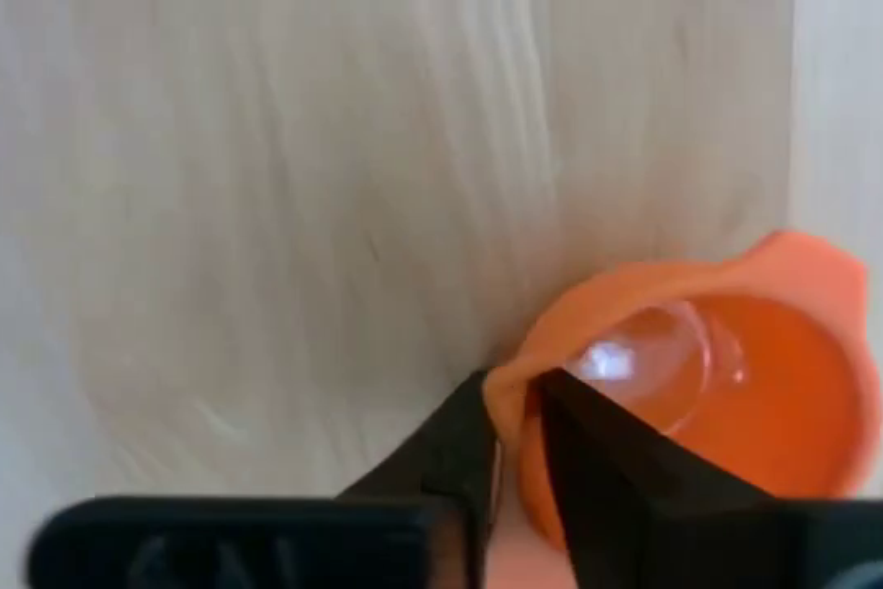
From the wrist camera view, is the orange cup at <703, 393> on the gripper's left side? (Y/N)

N

